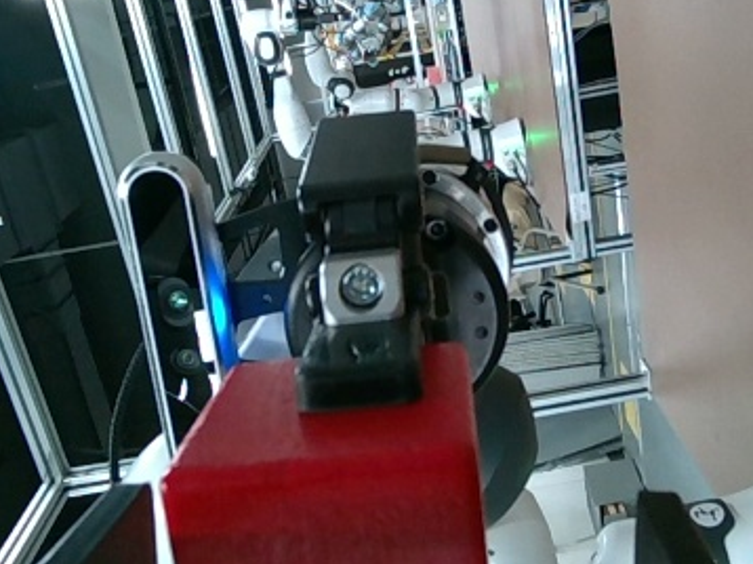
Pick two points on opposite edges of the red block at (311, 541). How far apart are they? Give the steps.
Actual size ≈ 5.2 cm
Opposite edges: (176, 554), (482, 526)
Size in the image = sqrt((482 - 176)^2 + (554 - 526)^2) = 307 px
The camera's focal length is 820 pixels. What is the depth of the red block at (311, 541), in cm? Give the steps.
Depth = focal length * actual size / size in the image = 820 * 5.2 / 307 = 13.9 cm
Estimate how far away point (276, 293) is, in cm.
29.3
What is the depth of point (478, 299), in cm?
28.0
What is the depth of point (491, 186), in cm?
30.7
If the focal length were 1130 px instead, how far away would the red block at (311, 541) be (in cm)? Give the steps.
Depth = focal length * actual size / size in the image = 1130 * 5.2 / 307 = 19.1 cm
